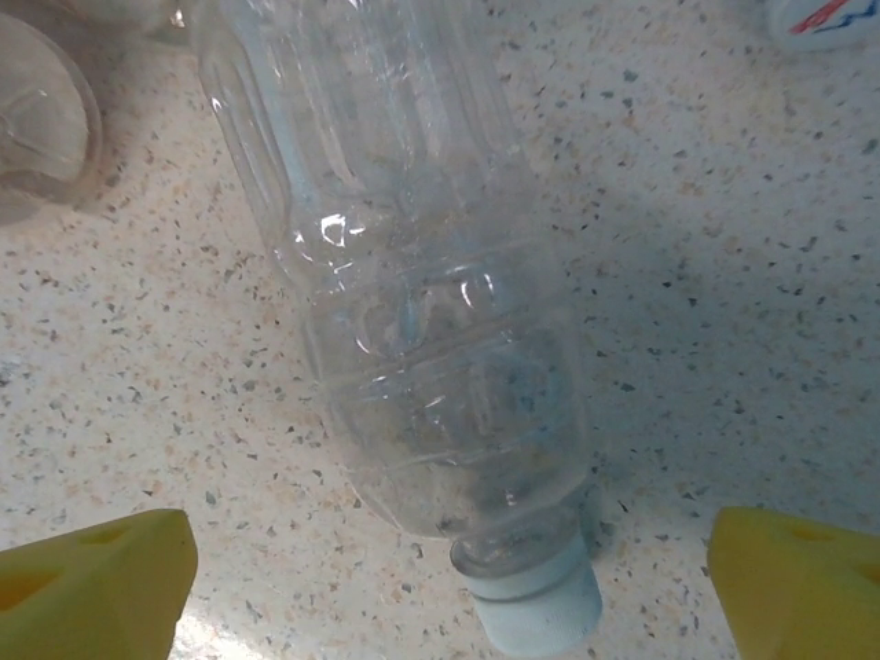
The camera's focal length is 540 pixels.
[request] Please check if the fingers are aligned to the pale blue cap at (538, 602) within 2 inches.
[reply] Yes
[request] How far in front of the tool tip does the pale blue cap at (538, 602) sit along the gripper's axis, ignoring sideways offset? (Unit: inches)
[reply] 0.4 inches along the approach axis.
